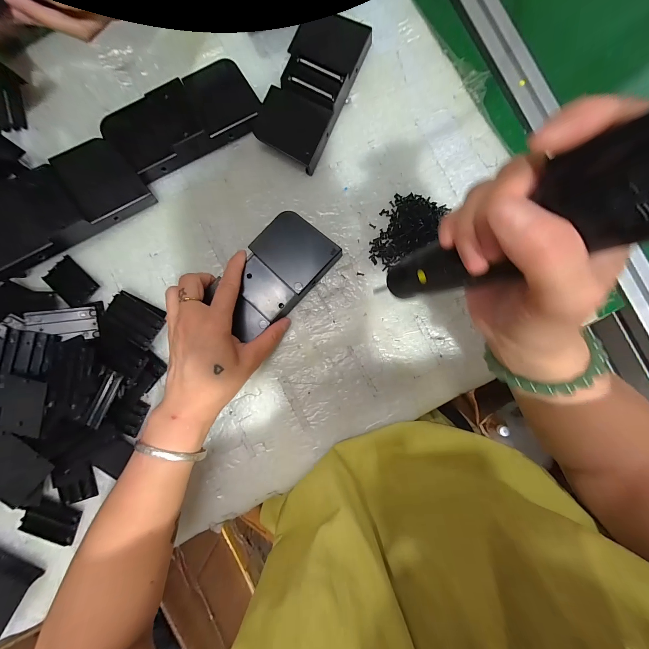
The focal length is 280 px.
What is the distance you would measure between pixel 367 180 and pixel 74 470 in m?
0.43

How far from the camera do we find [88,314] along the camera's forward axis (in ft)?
0.95

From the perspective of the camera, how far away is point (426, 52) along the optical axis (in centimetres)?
31.7

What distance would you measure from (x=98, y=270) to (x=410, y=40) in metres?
0.42

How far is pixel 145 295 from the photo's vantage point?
0.30 m

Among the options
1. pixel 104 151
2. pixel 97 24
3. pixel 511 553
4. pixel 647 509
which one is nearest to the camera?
pixel 511 553

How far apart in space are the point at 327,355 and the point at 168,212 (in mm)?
233

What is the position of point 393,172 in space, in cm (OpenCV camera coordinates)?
(7.5, -16.6, 30.9)

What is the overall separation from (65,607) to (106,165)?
0.37 meters

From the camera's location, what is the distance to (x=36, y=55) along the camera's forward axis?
322 mm

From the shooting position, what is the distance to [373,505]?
0.23 m

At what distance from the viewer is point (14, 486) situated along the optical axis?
0.866 ft

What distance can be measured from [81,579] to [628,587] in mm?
325

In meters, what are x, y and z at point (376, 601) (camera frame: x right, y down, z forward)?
(0.027, 0.142, 0.145)

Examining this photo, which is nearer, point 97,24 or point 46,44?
point 97,24

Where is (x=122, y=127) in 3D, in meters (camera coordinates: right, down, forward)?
(-0.203, -0.199, 0.285)

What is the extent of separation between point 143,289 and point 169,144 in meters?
0.15

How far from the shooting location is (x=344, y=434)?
0.29 meters

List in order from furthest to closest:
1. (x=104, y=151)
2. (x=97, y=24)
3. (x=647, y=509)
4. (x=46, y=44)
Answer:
(x=46, y=44) > (x=104, y=151) > (x=97, y=24) > (x=647, y=509)

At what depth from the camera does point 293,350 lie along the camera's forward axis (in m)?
0.30

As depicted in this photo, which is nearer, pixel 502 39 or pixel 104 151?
pixel 104 151

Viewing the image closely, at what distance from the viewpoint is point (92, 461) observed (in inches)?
11.23

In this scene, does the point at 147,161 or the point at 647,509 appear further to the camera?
the point at 147,161
